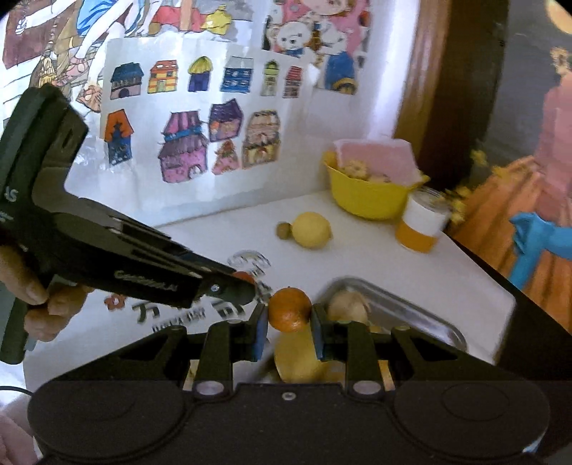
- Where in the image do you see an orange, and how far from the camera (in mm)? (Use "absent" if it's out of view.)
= (x=290, y=308), 128 millimetres
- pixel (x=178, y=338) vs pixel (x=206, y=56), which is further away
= pixel (x=206, y=56)
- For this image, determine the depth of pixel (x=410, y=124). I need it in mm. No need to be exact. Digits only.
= 500
